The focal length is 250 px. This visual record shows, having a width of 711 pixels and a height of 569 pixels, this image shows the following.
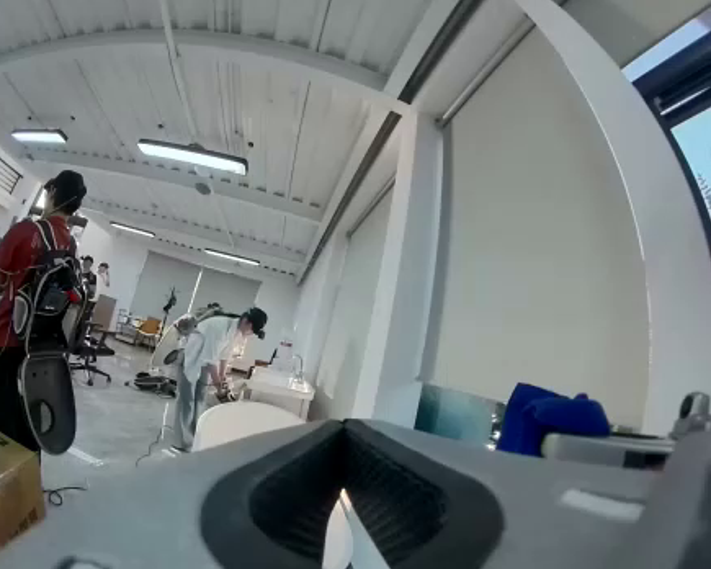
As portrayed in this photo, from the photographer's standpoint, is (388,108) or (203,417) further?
(388,108)

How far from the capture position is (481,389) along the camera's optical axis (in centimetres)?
64.9

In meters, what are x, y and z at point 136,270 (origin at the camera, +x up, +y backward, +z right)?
(0.357, -4.017, -4.453)

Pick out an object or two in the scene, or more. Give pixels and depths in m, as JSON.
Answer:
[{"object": "tub", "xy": [252, 421], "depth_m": 1.373}]

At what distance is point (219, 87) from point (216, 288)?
377.2 centimetres

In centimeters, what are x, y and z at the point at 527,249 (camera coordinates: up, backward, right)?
(10.9, -65.0, 50.4)

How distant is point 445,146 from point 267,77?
1.38 meters

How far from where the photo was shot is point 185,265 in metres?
4.38

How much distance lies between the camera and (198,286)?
171.25 inches

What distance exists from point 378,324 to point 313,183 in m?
2.18

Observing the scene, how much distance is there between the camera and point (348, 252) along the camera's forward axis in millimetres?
2844

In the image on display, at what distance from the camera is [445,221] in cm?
109.2

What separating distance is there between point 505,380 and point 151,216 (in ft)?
18.56

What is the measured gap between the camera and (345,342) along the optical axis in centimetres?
198.6

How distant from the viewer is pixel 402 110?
4.738 ft

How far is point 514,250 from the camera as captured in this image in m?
0.70

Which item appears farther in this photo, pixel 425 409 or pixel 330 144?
pixel 330 144

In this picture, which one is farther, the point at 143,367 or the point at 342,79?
the point at 143,367
